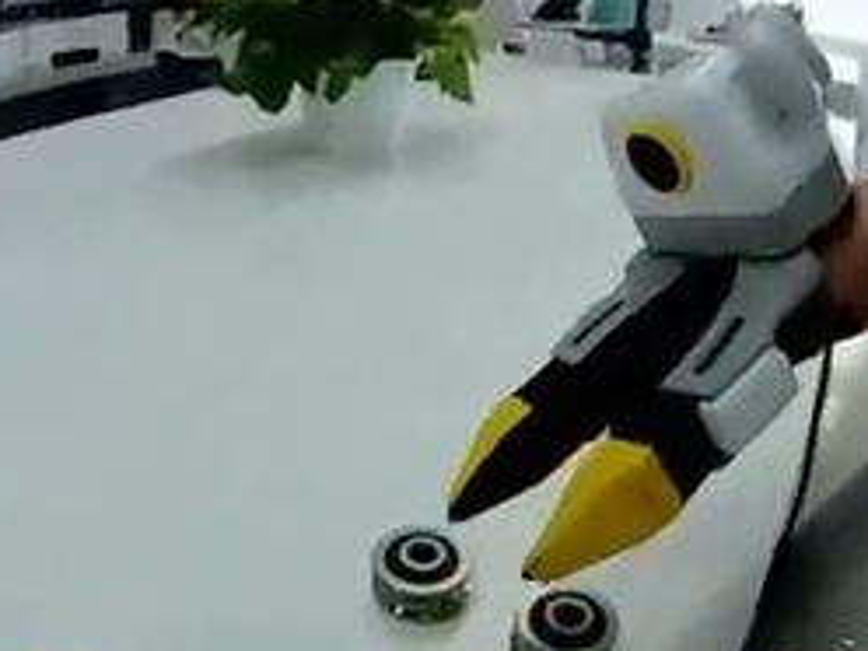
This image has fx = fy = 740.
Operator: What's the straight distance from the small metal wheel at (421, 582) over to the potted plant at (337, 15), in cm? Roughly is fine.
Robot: 71 cm
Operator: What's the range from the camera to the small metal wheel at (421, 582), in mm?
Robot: 294 mm
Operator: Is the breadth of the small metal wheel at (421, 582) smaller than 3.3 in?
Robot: Yes
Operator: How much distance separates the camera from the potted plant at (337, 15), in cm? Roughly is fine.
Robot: 80 cm
